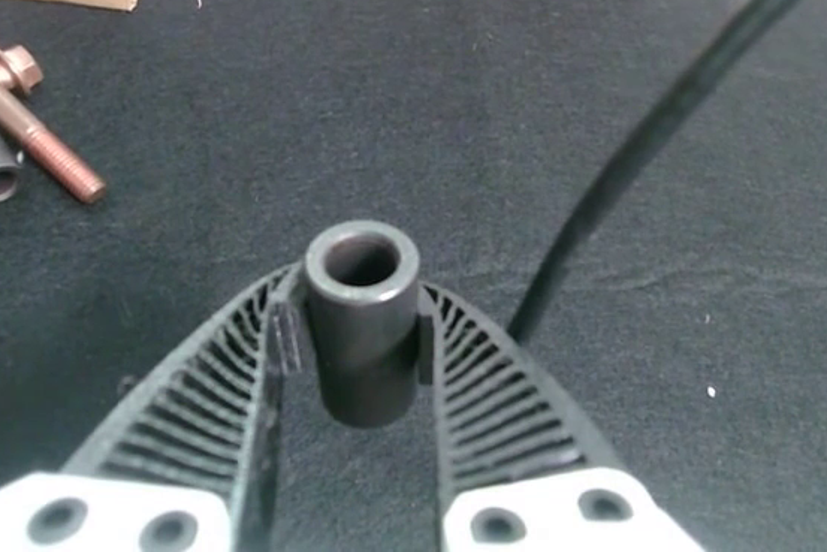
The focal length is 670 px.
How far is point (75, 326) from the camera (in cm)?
19.4
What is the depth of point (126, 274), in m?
0.207
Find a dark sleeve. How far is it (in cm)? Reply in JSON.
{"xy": [362, 350], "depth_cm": 11.8}
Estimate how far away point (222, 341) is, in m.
0.107
